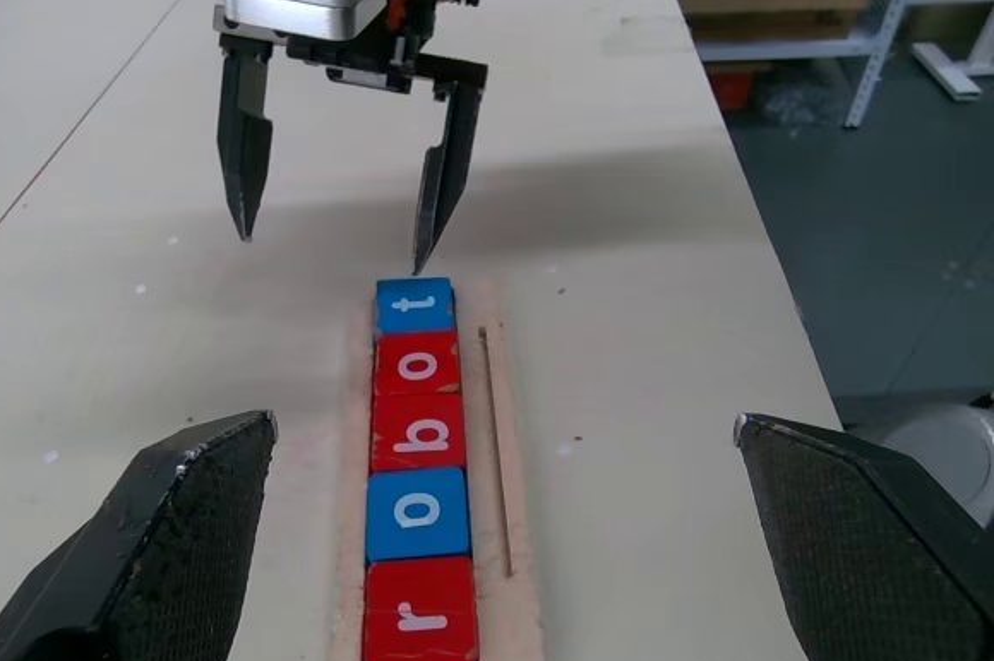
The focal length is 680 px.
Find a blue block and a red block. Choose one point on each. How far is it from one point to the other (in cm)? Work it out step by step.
Blue block: at (417, 509), depth ≈ 20.8 cm
Red block: at (420, 629), depth ≈ 18.4 cm
Offset across the image ≈ 2.9 cm
Depth offset = 20.8 - 18.4 = 2.4 cm
Total distance = √(offset across the image² + depth offset²) = √(2.9² + 2.4²) = 3.8 cm
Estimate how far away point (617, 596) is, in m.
0.20
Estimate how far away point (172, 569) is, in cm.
6.8
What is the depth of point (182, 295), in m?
0.29
